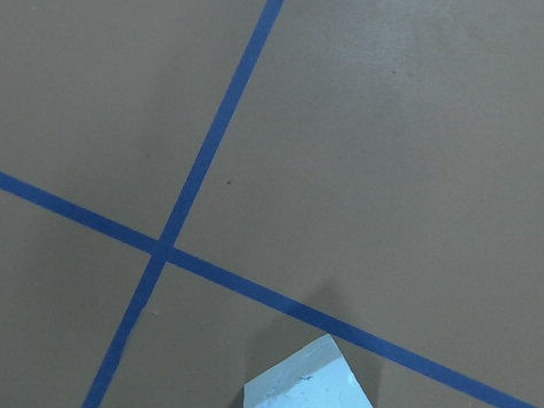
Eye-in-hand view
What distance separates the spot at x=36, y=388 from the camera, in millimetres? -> 304mm
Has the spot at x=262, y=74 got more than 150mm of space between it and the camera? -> Yes
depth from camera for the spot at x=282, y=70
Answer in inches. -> 12.3in
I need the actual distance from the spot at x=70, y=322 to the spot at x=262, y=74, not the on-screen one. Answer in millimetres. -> 185mm
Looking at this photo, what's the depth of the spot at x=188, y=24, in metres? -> 0.311m
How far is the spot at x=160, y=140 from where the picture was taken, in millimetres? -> 309mm
